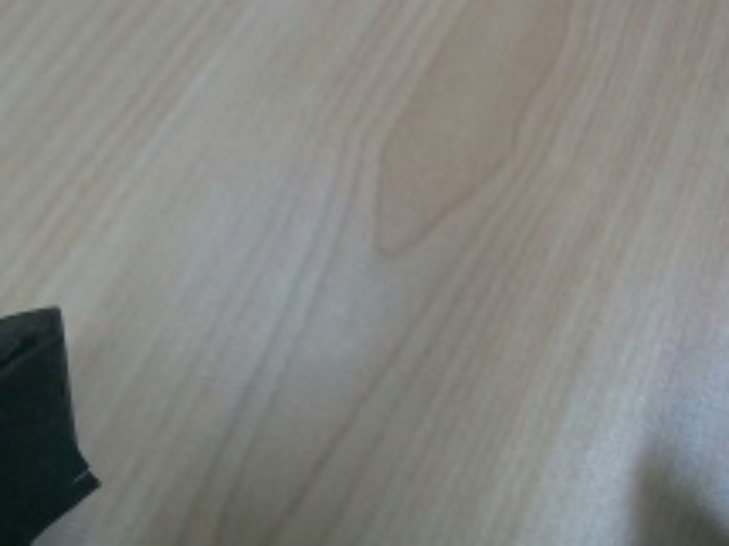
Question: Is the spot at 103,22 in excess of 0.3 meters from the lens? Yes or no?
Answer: No

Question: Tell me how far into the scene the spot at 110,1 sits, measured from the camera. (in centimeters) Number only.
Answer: 17.0

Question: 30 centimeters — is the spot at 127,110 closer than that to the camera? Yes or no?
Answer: Yes

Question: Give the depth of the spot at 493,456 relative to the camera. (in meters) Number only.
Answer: 0.109

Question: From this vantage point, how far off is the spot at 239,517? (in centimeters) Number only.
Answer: 10.6

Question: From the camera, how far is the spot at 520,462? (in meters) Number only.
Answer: 0.108

